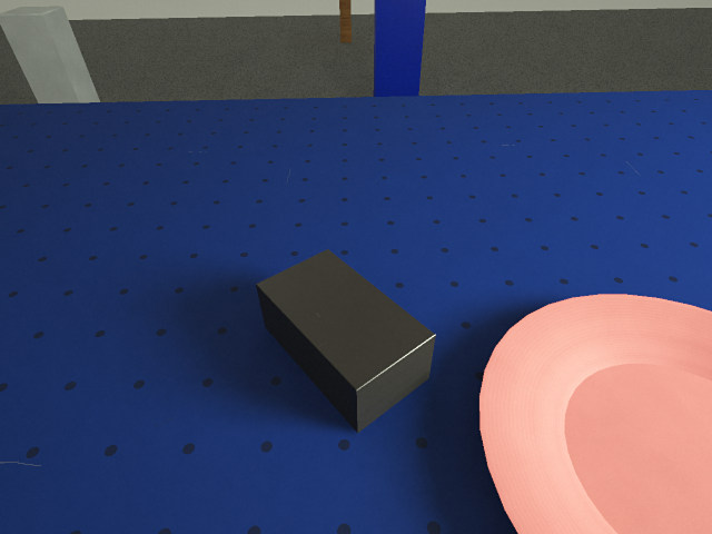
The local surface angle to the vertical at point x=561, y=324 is 75 degrees.
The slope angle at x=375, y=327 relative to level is 0 degrees.
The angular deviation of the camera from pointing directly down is 50 degrees.
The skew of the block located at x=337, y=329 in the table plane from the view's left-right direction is 51 degrees.
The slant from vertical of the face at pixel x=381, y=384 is 0 degrees.
